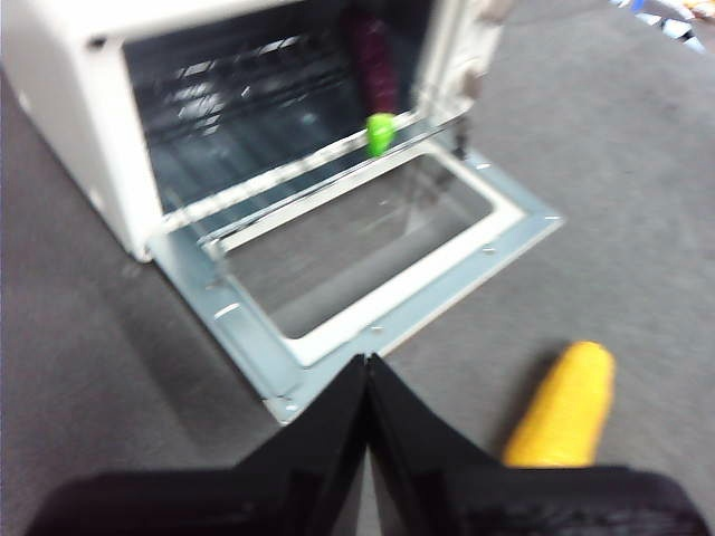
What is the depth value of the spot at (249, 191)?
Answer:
38.8 centimeters
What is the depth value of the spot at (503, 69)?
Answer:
64.5 centimeters
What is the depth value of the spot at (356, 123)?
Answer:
49.7 centimeters
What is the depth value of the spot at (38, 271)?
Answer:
37.9 centimeters
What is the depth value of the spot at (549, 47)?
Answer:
69.8 centimeters
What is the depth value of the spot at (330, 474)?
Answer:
7.9 centimeters
